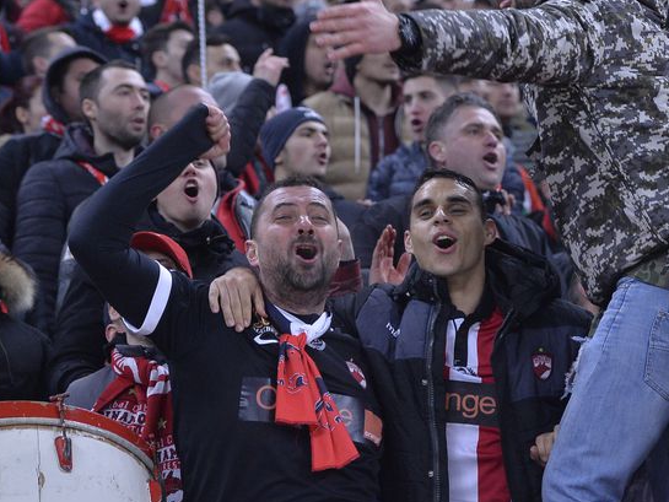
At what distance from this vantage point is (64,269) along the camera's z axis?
49.6 ft

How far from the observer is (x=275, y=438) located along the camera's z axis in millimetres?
11434

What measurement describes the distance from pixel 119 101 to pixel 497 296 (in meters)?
4.78

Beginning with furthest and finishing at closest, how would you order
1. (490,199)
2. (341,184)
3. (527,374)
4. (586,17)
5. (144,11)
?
1. (144,11)
2. (341,184)
3. (490,199)
4. (527,374)
5. (586,17)

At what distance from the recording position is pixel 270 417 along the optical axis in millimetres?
11466

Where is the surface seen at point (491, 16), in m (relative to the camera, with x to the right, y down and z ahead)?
(0.42, -0.63, 9.58)

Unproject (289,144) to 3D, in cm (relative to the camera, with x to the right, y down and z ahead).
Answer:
(-22, -53, 1752)

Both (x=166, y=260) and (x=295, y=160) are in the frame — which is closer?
(x=166, y=260)

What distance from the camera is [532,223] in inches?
632

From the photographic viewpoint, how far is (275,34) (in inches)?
923

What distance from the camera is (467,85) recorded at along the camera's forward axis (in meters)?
20.7

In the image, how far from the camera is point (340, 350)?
12123mm

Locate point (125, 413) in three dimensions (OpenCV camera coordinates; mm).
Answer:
(-700, 544, 11951)

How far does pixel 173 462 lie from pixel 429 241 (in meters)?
1.43

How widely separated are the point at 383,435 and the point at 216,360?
76cm

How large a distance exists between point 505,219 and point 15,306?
2.27 metres

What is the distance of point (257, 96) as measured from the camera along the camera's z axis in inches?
580

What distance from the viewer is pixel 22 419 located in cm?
1057

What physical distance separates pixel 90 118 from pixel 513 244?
4.62m

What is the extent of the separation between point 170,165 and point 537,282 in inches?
70.7

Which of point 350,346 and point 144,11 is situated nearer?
point 350,346

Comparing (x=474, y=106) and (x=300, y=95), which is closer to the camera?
(x=474, y=106)

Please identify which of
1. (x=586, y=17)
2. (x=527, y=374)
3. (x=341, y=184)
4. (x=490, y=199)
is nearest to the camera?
(x=586, y=17)
